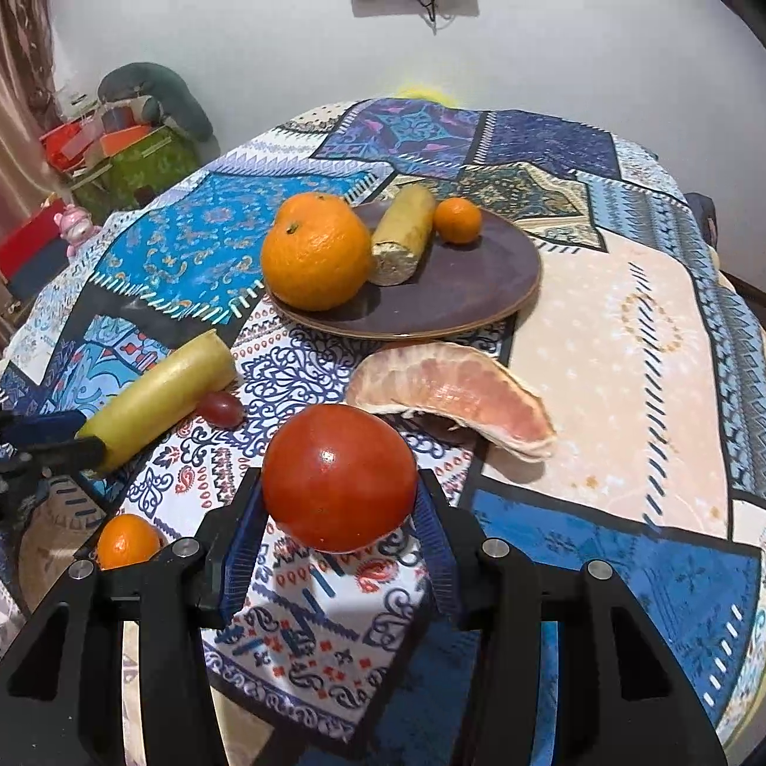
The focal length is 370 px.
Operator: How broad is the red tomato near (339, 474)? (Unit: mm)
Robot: ~45 mm.
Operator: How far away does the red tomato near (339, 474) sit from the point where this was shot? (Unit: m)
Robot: ~0.094 m.
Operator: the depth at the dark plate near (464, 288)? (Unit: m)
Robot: ~0.218 m.
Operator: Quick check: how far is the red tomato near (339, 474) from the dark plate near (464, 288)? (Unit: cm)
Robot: ~17.2 cm.
